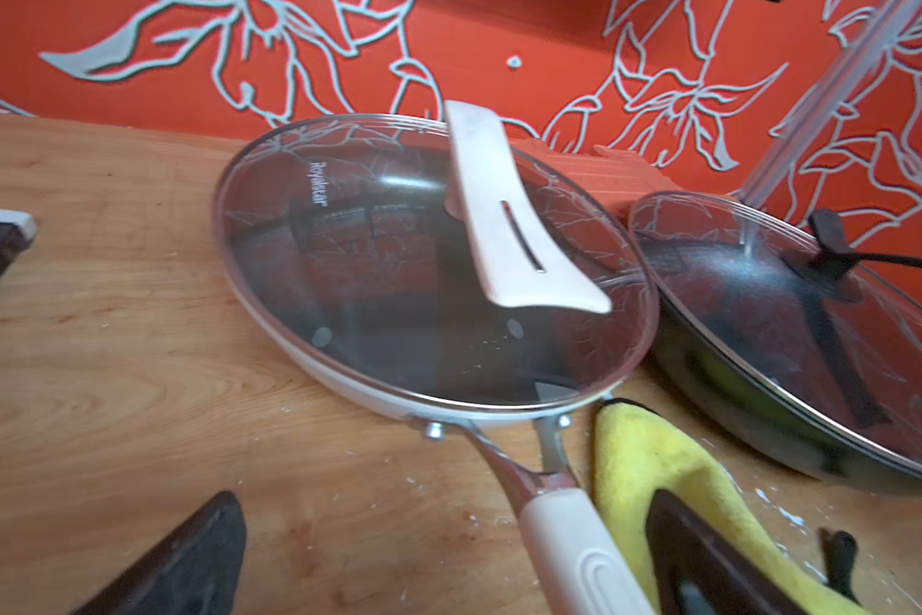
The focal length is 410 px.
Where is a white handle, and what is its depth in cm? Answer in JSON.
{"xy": [602, 612], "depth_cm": 12.8}
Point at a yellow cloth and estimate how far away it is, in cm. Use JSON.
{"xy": [647, 455], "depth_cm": 27.5}
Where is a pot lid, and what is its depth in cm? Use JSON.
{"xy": [872, 332], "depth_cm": 32.4}
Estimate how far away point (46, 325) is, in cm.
26.0
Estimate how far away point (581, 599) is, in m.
0.131
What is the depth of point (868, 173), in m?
0.660
